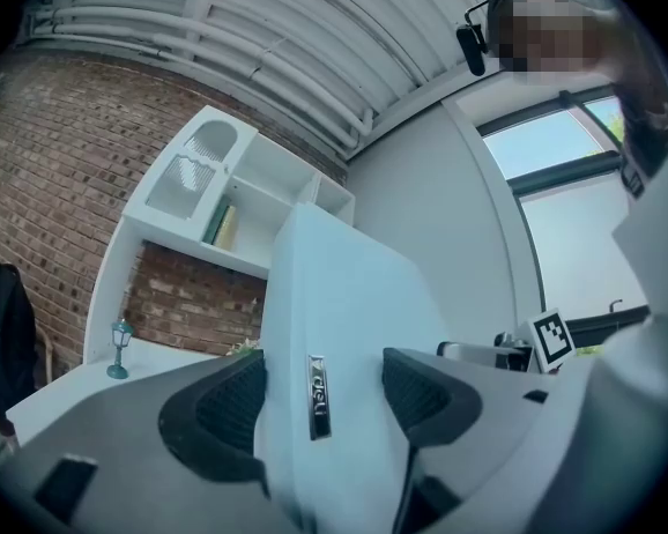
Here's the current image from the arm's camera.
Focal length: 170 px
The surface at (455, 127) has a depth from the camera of 89 centimetres.
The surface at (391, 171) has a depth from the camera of 128 centimetres.
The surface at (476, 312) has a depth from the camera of 62 centimetres.
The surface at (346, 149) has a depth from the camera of 146 centimetres.
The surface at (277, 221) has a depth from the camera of 94 centimetres.
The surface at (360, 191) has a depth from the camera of 151 centimetres.
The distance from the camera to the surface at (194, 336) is 69 centimetres.
